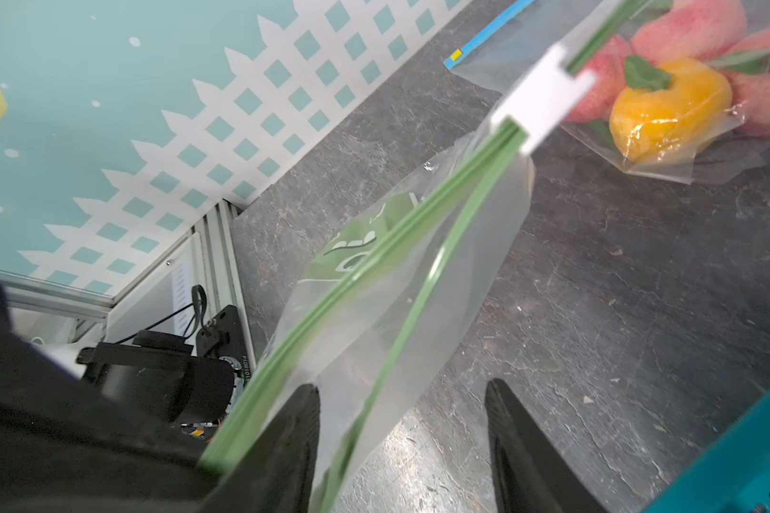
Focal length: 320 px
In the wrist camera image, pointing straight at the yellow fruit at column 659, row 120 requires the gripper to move up.
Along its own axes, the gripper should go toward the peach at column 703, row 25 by 23 cm to the right and 11 cm up.
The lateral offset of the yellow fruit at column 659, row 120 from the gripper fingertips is 19 cm to the right.
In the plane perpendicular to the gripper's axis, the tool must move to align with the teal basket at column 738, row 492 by 13 cm to the right and 5 cm down.
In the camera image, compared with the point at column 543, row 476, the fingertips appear higher.
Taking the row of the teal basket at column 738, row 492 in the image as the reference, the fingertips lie above it.
